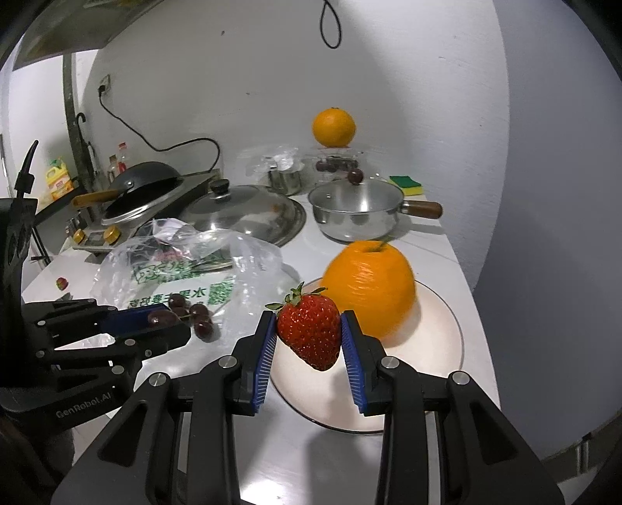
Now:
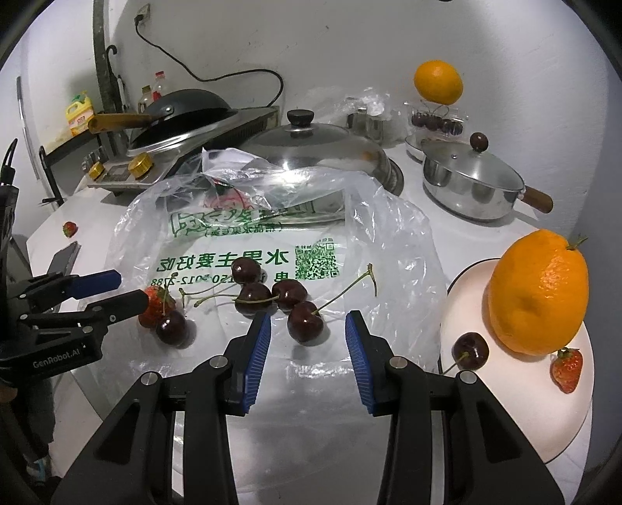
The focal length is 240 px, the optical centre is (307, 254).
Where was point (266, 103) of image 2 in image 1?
[208, 168]
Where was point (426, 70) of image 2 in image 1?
[320, 120]
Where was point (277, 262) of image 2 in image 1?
[198, 296]
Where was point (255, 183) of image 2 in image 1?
[183, 242]
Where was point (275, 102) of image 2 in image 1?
[215, 166]
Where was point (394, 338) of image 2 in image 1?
[241, 329]
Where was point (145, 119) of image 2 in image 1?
[114, 194]
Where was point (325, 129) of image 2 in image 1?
[241, 192]
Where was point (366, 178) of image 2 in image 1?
[239, 233]
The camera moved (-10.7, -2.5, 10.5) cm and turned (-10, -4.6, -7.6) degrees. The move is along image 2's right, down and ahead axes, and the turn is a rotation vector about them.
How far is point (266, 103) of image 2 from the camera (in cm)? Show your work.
In image 1: (208, 168)
Lens distortion: too large to triangulate
Depth ≈ 58.3 cm
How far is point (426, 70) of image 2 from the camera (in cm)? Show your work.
In image 1: (320, 120)
Lens distortion: too large to triangulate
Depth ≈ 29.0 cm
